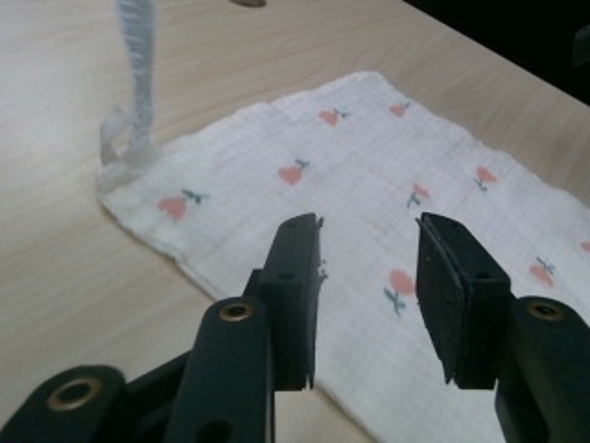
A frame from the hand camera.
Measure how far the spot at 13,222 and the spot at 23,47 are from each other. I need it in cm. A rough figure will do.
=> 16
Give the 3D distance separating the spot at 279,26 and the spot at 214,152. I need it in cm. A rough figure will do.
=> 22
Please report how much more distance separates the camera from the spot at 279,26 than from the spot at 80,222. I need it in cm. A rough figure will do.
=> 20
